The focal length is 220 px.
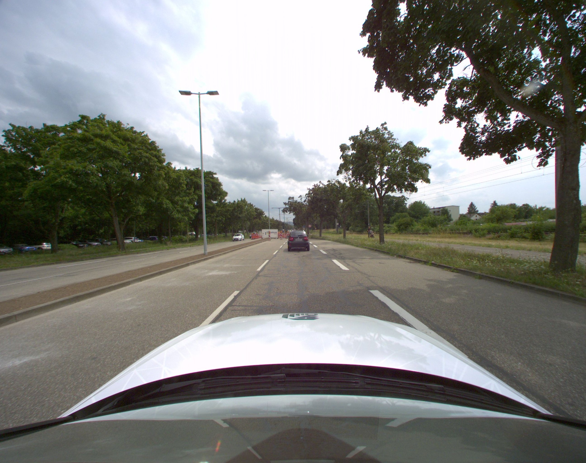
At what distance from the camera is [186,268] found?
367 inches

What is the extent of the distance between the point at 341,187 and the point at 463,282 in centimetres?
2201

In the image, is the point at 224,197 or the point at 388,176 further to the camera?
the point at 224,197

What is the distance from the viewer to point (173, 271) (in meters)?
8.68

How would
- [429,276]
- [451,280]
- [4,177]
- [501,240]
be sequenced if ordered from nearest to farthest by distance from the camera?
[451,280], [429,276], [501,240], [4,177]

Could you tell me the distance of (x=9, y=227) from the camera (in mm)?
32645

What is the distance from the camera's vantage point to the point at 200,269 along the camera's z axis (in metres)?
9.18

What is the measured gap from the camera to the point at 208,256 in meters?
12.8

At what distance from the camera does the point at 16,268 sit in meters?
13.1

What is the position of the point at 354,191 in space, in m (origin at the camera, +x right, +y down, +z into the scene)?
(6.95, -4.70, 26.69)

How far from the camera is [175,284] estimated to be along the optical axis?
648 centimetres

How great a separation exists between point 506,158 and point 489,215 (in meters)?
48.1

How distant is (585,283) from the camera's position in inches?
185

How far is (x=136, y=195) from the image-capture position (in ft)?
67.9

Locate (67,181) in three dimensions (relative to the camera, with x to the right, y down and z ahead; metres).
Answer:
(-15.86, -3.31, 15.14)

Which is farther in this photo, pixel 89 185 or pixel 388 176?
pixel 89 185

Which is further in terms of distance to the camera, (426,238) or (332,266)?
(426,238)

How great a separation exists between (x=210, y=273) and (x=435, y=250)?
10799 millimetres

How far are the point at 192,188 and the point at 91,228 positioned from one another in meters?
21.9

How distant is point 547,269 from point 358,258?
7007mm

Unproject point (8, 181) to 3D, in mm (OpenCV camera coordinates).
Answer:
(-27976, -4673, 21218)

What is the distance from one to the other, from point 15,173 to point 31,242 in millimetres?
23266

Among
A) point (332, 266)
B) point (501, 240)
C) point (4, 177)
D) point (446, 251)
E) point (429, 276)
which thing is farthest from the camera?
point (4, 177)
